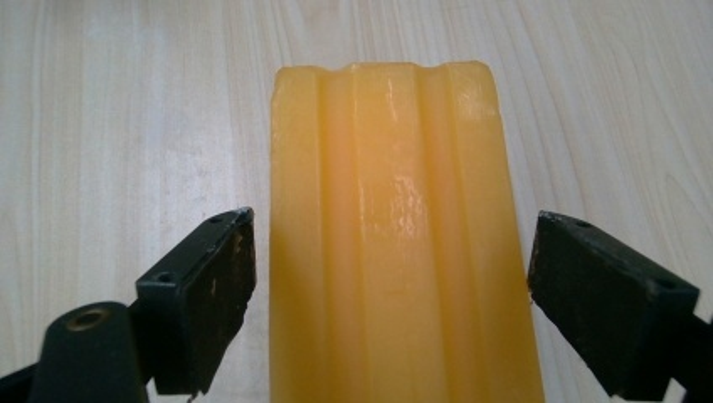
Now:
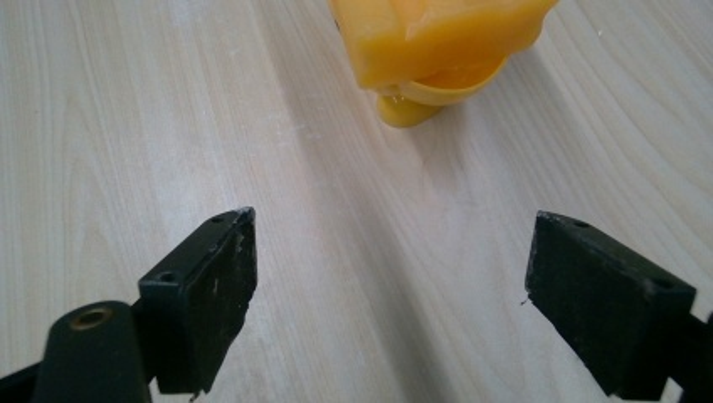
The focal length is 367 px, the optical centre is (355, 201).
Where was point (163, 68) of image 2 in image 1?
[117, 197]
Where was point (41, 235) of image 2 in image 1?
out of view
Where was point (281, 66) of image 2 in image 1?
hidden
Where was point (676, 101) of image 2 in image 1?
hidden
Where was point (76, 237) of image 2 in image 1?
out of view
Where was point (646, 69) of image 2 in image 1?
hidden
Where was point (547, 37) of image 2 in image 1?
hidden
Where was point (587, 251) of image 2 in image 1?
on the gripper
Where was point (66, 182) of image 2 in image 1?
out of view
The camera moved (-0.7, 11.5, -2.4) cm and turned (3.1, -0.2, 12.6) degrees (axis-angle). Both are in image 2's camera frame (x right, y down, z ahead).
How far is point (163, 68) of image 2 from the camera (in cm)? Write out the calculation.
Match in image 1: (117, 197)
Lens distortion: small
With the camera's turn undone = (117, 197) rotated by (-3.1, 0.2, -12.6) degrees = (125, 269)
Disparity in y = 269 - 68 = 201 px
Pixels from centre = 269 - 201 = 68 px
Depth = (focal length × move down - pixels from centre × move ahead) / disparity = (367 × 11.5 - 68 × (-2.4)) / 201 = (4220.5 - (-163.2)) / 201 = 4383.7 / 201 = 21.8 cm
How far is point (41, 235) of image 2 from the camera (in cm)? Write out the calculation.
Match in image 1: out of view, so can't triangulate
Estimated depth ≈ 19.0 cm
